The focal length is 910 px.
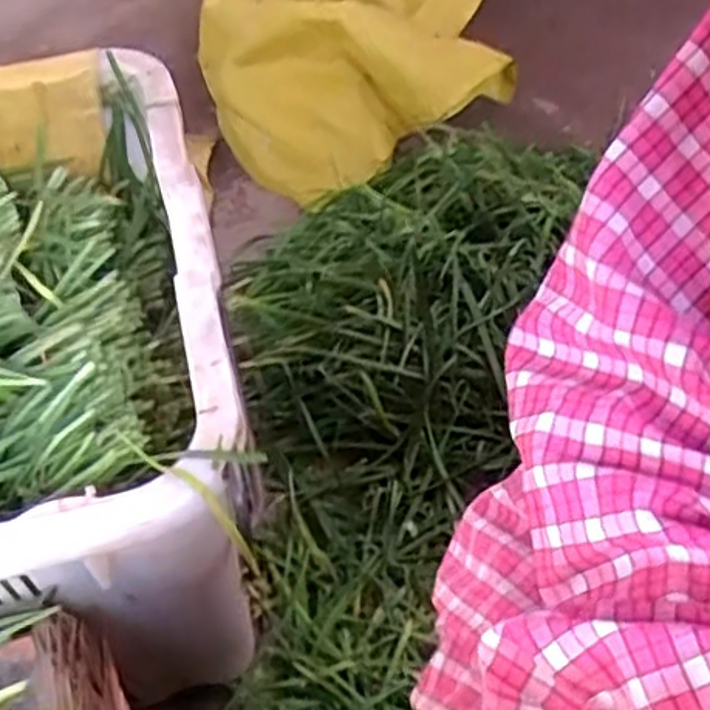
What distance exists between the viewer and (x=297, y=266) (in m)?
1.013

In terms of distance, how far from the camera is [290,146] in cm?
116.9

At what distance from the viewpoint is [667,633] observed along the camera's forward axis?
234 mm

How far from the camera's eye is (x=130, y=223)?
2.584 ft

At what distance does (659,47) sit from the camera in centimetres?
139.6

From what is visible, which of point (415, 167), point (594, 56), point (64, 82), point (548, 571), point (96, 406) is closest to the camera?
point (548, 571)

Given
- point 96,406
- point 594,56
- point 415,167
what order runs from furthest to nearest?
point 594,56 > point 415,167 > point 96,406

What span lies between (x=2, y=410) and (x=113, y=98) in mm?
292

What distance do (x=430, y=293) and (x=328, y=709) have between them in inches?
16.07

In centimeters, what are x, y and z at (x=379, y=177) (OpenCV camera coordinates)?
(3.2, -22.4, 114.7)

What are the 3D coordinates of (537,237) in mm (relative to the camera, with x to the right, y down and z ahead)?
(189, -121, 933)

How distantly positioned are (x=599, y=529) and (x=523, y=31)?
3.941 feet

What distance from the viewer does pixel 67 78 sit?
765 millimetres

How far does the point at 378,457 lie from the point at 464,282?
195 mm

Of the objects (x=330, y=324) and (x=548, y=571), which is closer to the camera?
(x=548, y=571)

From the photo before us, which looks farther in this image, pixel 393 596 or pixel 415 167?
pixel 415 167

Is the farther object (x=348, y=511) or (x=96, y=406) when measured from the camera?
(x=348, y=511)

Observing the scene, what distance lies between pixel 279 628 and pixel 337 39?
743 mm

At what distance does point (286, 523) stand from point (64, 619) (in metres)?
0.353

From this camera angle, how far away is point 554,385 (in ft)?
1.033

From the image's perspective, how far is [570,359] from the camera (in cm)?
33.0

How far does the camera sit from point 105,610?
0.615m

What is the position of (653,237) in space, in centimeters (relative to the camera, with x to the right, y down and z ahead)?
(10.4, -4.1, 31.3)
